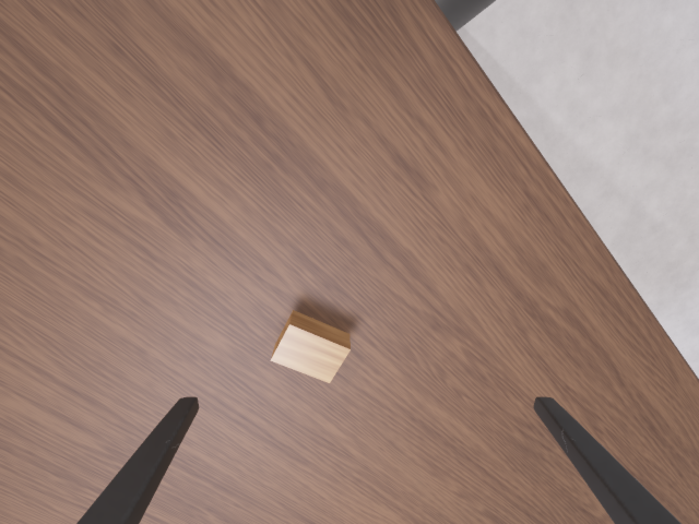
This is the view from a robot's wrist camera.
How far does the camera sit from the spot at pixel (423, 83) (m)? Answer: Roughly 0.18 m.
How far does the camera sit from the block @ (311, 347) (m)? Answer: Roughly 0.22 m.
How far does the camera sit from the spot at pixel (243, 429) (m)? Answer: Roughly 0.27 m.
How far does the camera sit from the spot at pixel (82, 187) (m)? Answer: Roughly 0.20 m.
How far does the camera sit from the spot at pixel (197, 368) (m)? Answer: Roughly 0.25 m.
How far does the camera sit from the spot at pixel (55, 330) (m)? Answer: Roughly 0.23 m.
